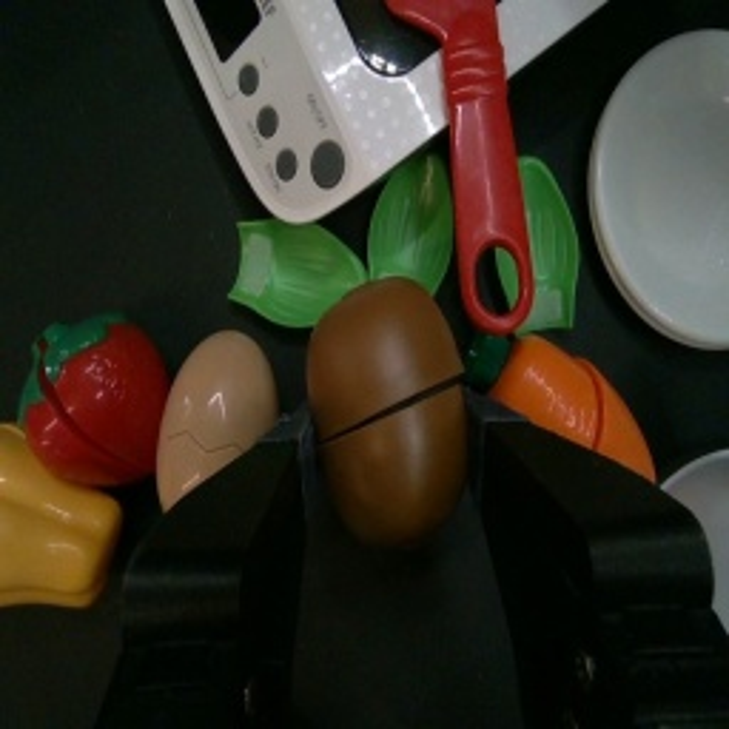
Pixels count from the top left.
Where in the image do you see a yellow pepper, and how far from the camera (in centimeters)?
(x=41, y=528), 15.6 centimeters
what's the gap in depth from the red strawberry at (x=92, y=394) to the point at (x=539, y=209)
3.1 centimeters
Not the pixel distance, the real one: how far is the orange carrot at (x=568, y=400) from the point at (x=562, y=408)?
0.3 centimeters
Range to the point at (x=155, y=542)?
7.5 centimeters
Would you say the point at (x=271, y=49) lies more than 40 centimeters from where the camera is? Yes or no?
no
